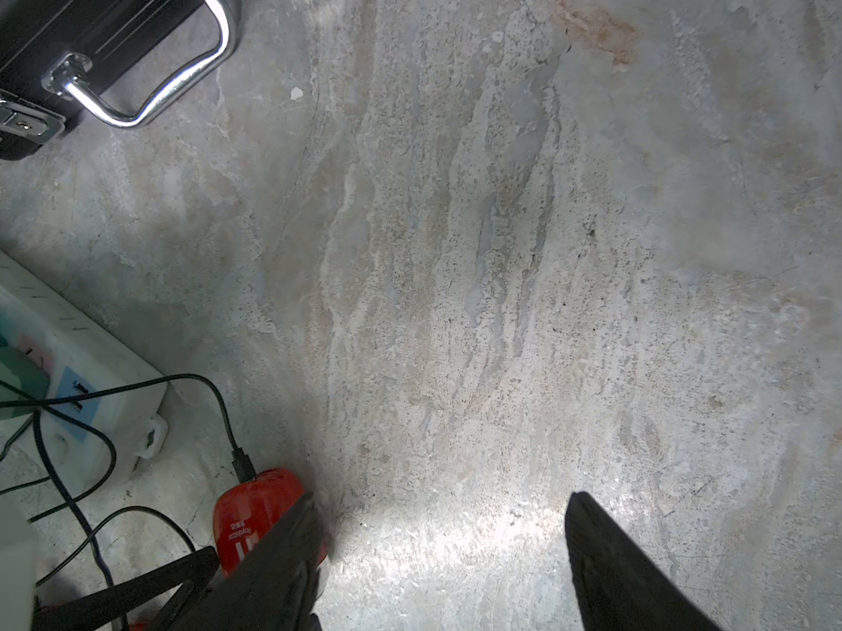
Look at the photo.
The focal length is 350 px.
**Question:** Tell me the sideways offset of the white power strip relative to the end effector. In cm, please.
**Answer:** 22.2 centimeters left

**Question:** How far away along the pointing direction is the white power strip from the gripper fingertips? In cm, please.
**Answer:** 12.1 centimeters

